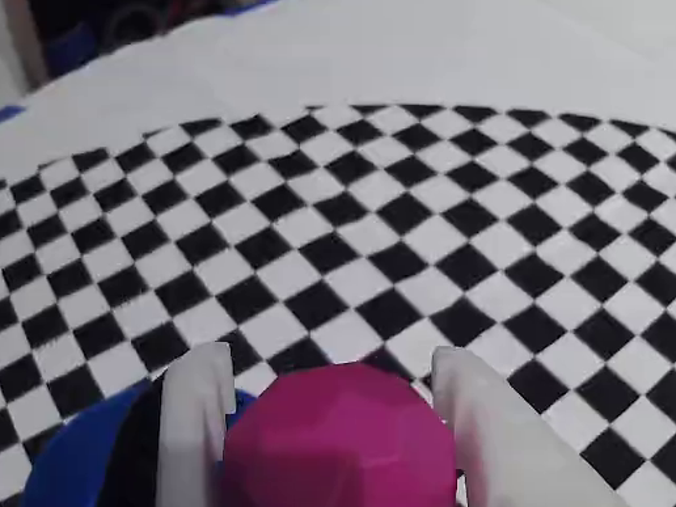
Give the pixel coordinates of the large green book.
I can't see the large green book here.

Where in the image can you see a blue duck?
The camera can't see the blue duck from here.

